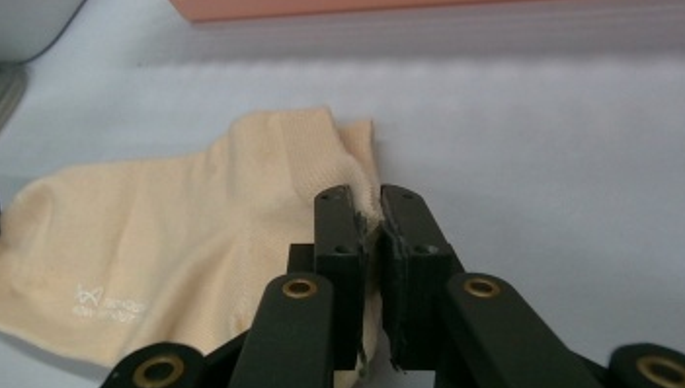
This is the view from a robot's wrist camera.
pixel column 559, row 174 depth (from camera) - 4.8 in.
pixel column 182, row 30 observed depth - 9.4 in.
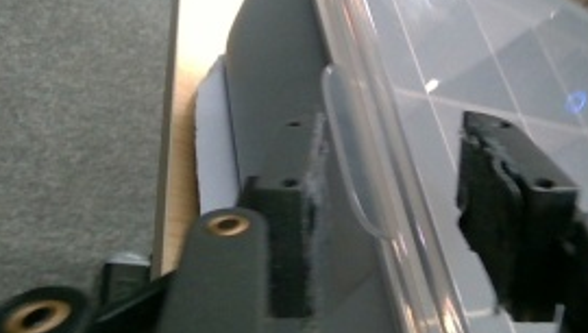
pixel column 325, row 25 depth (from camera) - 4.8 in.
pixel column 573, row 201 observed depth - 2.8 in.
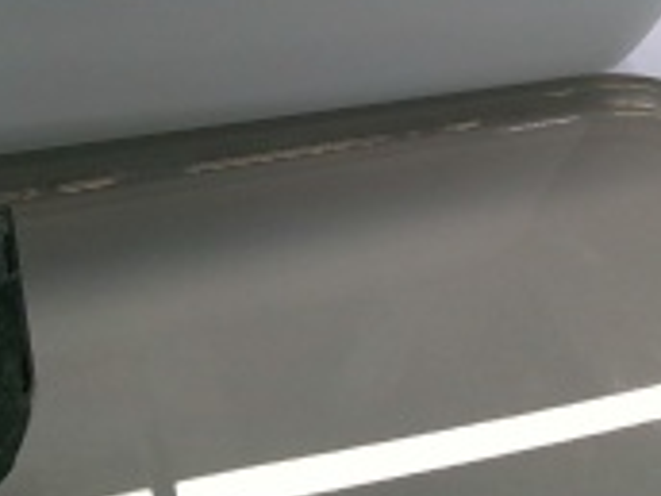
pixel column 24, row 98 depth (from camera) - 5.2 in.
pixel column 247, row 267 observed depth - 5.6 in.
